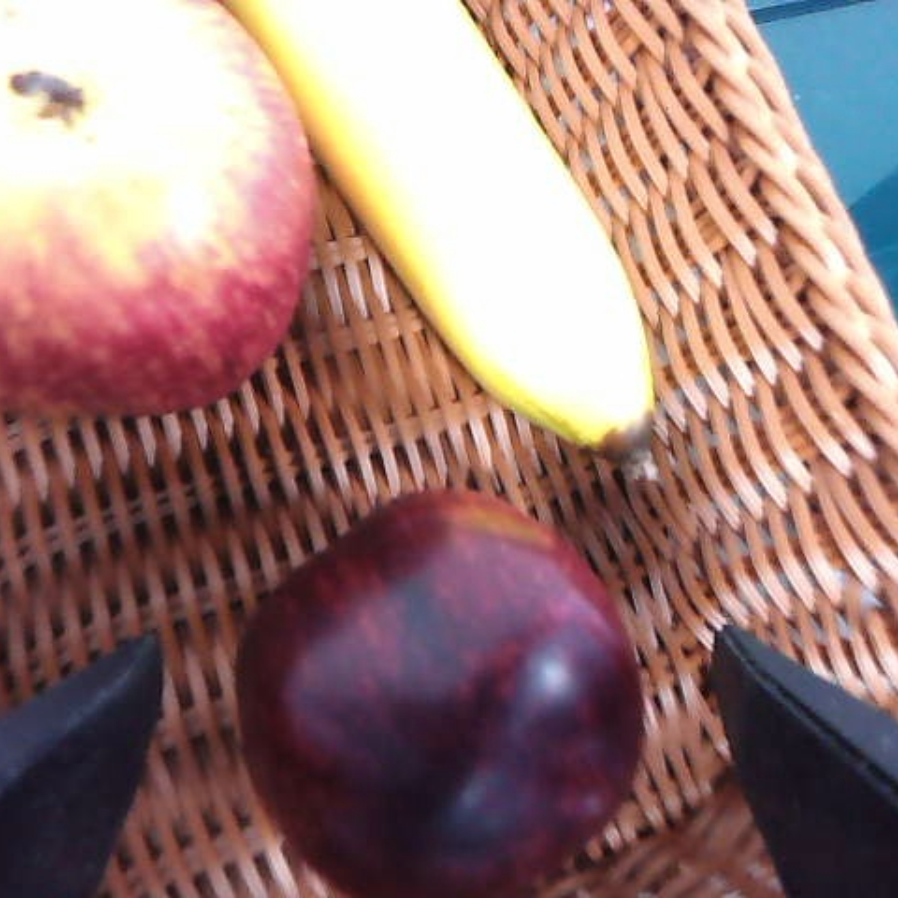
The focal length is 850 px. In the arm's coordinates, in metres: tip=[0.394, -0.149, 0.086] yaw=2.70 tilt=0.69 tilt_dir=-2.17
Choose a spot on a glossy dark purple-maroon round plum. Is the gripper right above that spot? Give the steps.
Glossy dark purple-maroon round plum: pixel (440, 695)
Going straight down, the gripper lands at: (447, 654)
Offset right in the picture ≈ -0.004 m
Offset up in the picture ≈ -0.006 m
Picture right, in the arm's axes = (cos(yaw), sin(yaw)) = (cos(2.70), sin(2.70)) = (-0.904, 0.427)
Picture up, in the arm's axes = (-sin(yaw), cos(yaw)) = (-0.427, -0.904)
Move = offset right × picture right + offset up × picture up = -0.004 × (-0.904, 0.427) + (-0.006) × (-0.427, -0.904) = (0.006, 0.004) m
New position = tip + move = (0.394, -0.149) + (0.006, 0.004) = (0.400, -0.145) m
Length of the move = √(0.006² + 0.004²) = 0.007 m
Lined up (within 0.02 m)? 0.007 < 0.02, so yes
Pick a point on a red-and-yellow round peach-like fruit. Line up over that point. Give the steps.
Red-and-yellow round peach-like fruit: pixel (68, 197)
Going straight down, the gripper lands at: (447, 654)
Offset right in the picture ≈ -0.053 m
Offset up in the picture ≈ 0.057 m
Picture right, in the arm's axes = (cos(yaw), sin(yaw)) = (cos(2.70), sin(2.70)) = (-0.904, 0.427)
Picture up, in the arm's axes = (-sin(yaw), cos(yaw)) = (-0.427, -0.904)
Move = offset right × picture right + offset up × picture up = -0.053 × (-0.904, 0.427) + 0.057 × (-0.427, -0.904) = (0.024, -0.074) m
New position = tip + move = (0.394, -0.149) + (0.024, -0.074) = (0.418, -0.223) m
Length of the move = √(0.024² + (-0.074)²) = 0.078 m
Lined up before the move (within 0.02 m)? 0.078 ≥ 0.02, so no
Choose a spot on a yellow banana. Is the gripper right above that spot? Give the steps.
Yellow banana: pixel (455, 225)
Going straight down, the gripper lands at: (447, 654)
Offset right in the picture ≈ 0.003 m
Offset up in the picture ≈ 0.074 m
Picture right, in the arm's axes = (cos(yaw), sin(yaw)) = (cos(2.70), sin(2.70)) = (-0.904, 0.427)
Picture up, in the arm's axes = (-sin(yaw), cos(yaw)) = (-0.427, -0.904)
Move = offset right × picture right + offset up × picture up = 0.003 × (-0.904, 0.427) + 0.074 × (-0.427, -0.904) = (-0.034, -0.066) m
New position = tip + move = (0.394, -0.149) + (-0.034, -0.066) = (0.360, -0.215) m
Length of the move = √((-0.034)² + (-0.066)²) = 0.074 m
Lined up (within 0.02 m)? 0.074 ≥ 0.02, so no
